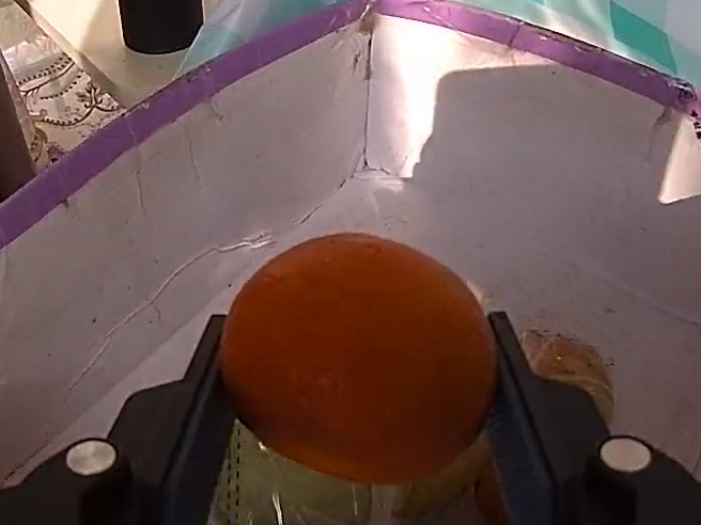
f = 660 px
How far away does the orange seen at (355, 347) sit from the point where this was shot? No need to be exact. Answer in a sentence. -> The depth is 9 centimetres.
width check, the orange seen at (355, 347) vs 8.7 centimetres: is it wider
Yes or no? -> No
